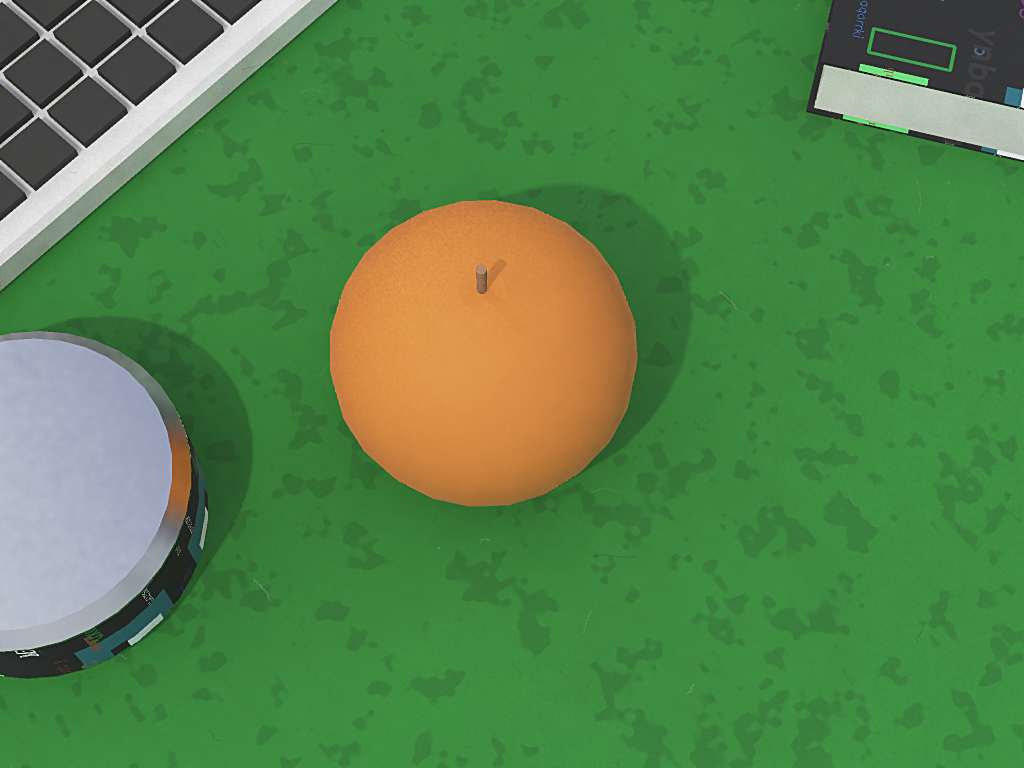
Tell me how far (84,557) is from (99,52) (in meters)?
0.160

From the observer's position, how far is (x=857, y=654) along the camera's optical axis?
44.0 centimetres

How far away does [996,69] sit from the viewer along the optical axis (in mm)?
482

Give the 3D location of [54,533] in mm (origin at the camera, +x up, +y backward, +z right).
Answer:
(-36, -416, -112)

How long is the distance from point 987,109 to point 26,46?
27.8 centimetres

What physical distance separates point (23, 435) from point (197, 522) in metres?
0.048

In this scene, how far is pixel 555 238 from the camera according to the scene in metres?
0.415

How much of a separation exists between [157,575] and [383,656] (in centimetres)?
6.3

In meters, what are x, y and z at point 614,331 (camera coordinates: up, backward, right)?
(0.013, -0.413, 0.025)

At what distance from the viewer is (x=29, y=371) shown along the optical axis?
0.433m

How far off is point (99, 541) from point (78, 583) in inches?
0.45

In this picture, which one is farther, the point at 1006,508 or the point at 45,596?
the point at 1006,508

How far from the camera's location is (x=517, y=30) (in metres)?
0.518

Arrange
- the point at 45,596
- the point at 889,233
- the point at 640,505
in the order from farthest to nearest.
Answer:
the point at 889,233
the point at 640,505
the point at 45,596

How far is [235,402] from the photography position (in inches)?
18.43

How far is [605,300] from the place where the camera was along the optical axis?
414 millimetres

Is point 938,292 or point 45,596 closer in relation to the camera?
point 45,596

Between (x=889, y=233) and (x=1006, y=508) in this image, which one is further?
(x=889, y=233)

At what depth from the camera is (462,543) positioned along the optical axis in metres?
0.452

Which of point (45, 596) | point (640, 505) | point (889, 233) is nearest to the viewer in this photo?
point (45, 596)

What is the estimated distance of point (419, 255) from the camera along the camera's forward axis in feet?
1.342

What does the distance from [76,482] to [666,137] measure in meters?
0.199

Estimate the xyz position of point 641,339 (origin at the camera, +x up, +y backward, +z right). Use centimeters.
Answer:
(1.2, -47.6, 3.6)
